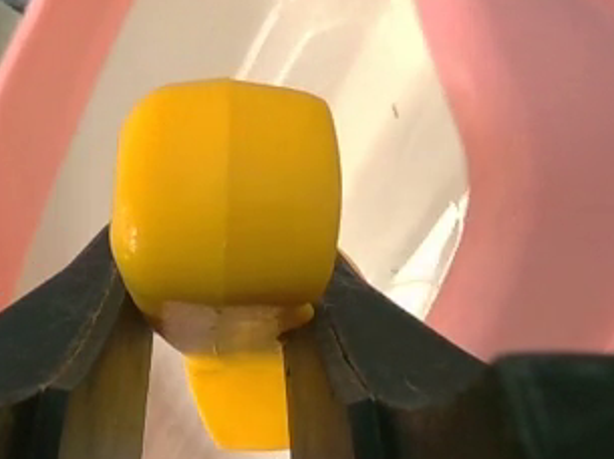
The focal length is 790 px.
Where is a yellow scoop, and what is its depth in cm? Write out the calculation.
Pixel: (226, 190)
Opposite edges: (114, 254), (331, 273)
Size in pixels = sqrt((331 - 114)^2 + (273 - 254)^2) = 218 px
Physical size ≈ 2.3 cm
Depth = focal length * physical size / size in pixels = 790 * 2.3 / 218 = 8.3 cm
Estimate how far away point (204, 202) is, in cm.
8.0
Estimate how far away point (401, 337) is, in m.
0.086
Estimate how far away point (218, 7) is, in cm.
41.6
